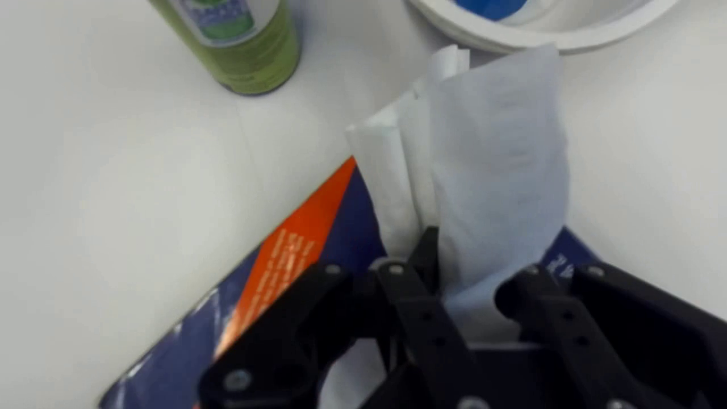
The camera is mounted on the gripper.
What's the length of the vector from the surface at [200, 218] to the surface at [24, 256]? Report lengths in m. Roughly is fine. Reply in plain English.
They're about 0.09 meters apart.
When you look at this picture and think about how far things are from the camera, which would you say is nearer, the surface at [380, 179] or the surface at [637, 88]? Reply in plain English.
The surface at [380, 179], I think.
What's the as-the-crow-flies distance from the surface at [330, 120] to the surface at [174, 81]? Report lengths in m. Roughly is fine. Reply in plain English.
Around 0.09 meters, point to point.
